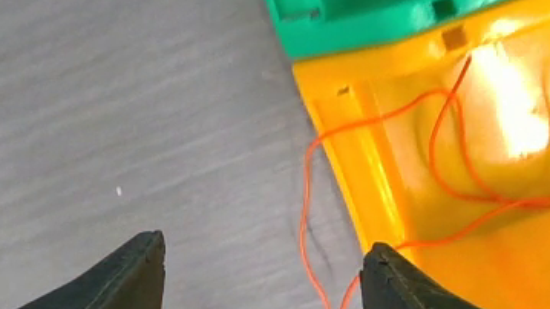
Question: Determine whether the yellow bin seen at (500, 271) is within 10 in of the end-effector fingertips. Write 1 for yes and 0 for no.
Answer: 1

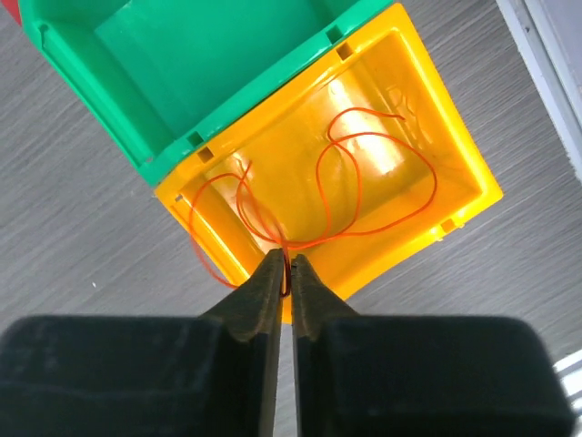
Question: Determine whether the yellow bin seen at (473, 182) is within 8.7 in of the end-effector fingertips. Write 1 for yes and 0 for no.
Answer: 1

